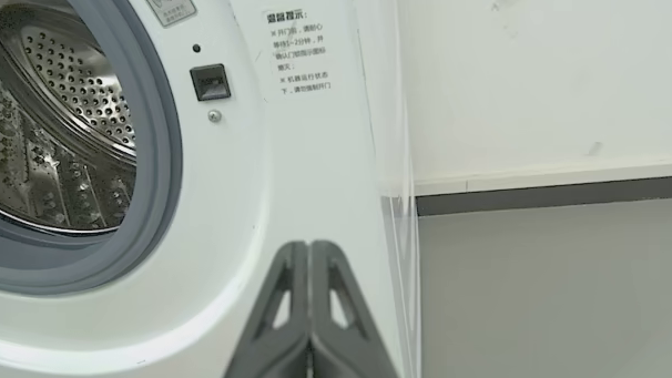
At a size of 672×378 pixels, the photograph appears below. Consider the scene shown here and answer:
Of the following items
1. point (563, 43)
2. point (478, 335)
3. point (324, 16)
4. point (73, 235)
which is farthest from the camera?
point (563, 43)

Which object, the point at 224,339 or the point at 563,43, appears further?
the point at 563,43

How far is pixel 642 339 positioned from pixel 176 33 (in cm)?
68.6

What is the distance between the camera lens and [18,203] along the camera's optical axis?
26.59 inches

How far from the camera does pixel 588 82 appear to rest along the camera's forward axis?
2.909 ft

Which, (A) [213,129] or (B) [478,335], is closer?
(A) [213,129]

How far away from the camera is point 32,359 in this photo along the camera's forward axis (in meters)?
0.495

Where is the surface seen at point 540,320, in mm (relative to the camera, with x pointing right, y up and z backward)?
(285, -185, -771)

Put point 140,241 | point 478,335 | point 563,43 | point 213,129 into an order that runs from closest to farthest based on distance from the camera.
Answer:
point 213,129
point 140,241
point 478,335
point 563,43

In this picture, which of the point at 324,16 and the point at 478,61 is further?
the point at 478,61

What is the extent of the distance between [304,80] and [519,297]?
0.619 meters

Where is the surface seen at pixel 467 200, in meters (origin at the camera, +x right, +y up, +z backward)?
(0.238, -0.020, -1.016)

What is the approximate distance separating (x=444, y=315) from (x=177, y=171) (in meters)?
0.542

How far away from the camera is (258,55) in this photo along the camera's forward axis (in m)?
0.313

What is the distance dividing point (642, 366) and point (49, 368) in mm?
677

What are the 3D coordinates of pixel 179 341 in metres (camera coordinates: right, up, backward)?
(-0.134, -0.130, -0.451)

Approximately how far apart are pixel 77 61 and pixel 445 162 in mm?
615

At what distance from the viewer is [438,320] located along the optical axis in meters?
0.802

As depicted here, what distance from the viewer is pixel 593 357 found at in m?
0.702

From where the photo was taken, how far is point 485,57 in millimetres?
888

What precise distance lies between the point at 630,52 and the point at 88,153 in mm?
834

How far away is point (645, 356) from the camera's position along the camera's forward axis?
0.690 m

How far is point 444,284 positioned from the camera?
0.871 m
